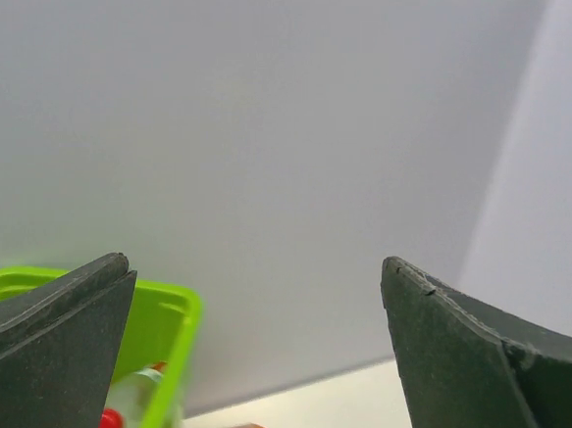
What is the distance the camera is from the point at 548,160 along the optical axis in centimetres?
78.5

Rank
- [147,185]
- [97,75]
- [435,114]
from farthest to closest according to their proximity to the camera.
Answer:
[435,114] → [147,185] → [97,75]

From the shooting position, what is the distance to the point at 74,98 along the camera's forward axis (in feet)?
1.67

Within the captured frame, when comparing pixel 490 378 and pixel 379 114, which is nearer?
pixel 490 378

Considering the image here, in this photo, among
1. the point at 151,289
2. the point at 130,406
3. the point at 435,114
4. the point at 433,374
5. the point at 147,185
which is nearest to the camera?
the point at 433,374

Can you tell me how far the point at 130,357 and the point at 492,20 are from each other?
2.583 feet

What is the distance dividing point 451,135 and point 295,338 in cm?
49.2

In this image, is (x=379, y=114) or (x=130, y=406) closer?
(x=130, y=406)

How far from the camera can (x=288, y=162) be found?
67.4 cm

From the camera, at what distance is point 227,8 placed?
537 millimetres

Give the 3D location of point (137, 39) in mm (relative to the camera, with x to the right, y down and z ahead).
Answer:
(-182, -214, 511)

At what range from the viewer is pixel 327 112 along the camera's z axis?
66.2 cm

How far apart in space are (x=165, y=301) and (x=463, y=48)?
626 millimetres

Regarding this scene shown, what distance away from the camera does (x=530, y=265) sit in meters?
0.84

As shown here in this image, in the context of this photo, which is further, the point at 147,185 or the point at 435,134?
the point at 435,134

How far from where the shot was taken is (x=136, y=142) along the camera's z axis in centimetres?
56.2

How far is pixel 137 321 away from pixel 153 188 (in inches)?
7.35

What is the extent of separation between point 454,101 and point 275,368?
61.9 centimetres

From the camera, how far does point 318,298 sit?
83.4 centimetres

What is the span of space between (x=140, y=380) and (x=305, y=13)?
0.51 m

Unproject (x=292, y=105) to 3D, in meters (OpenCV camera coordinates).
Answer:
(0.009, -0.162, 0.634)

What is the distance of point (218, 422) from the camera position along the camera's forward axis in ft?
2.65

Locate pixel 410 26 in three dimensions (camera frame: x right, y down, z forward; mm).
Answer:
(192, -289, 660)
